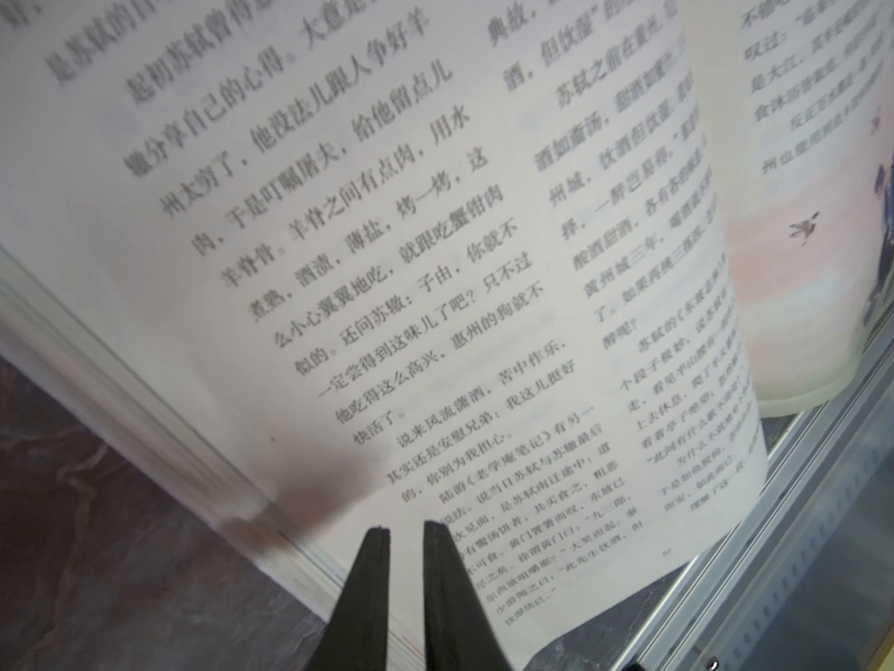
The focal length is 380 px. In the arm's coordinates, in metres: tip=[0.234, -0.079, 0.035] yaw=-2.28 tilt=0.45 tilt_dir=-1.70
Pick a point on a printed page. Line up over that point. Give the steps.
Printed page: at (368, 203)
Going straight down, the gripper lands at: (384, 495)
Gap right in the image: about -0.006 m
Gap up in the image: about 0.075 m
Image right, in the arm's axes = (cos(yaw), sin(yaw)) = (cos(-2.28), sin(-2.28)) = (-0.651, -0.759)
Image up, in the arm's axes = (-sin(yaw), cos(yaw)) = (0.759, -0.651)
Move = gap right * image right + gap up * image up = -0.006 * (-0.651, -0.759) + 0.075 * (0.759, -0.651) = (0.061, -0.044) m
New position = tip + move = (0.234, -0.079) + (0.061, -0.044) = (0.295, -0.123) m
Length of the move = sqrt(0.061^2 + (-0.044)^2) = 0.075 m
Lined up before the move (within 0.02 m)? 0.075 >= 0.02, so no
